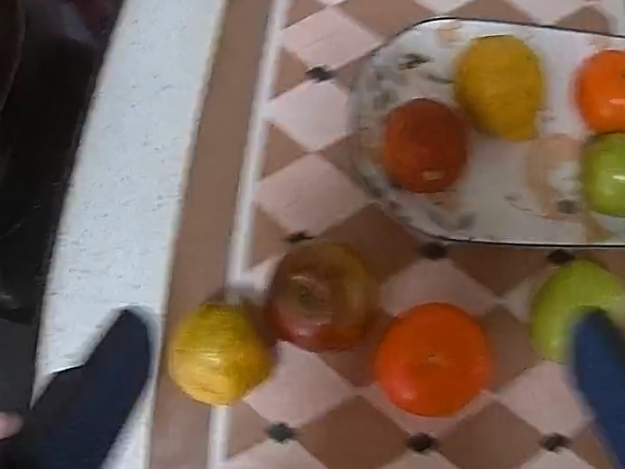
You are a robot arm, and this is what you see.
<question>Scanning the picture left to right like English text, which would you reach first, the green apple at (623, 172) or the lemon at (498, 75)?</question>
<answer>the lemon</answer>
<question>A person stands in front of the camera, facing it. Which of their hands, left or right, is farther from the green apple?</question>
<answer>right</answer>
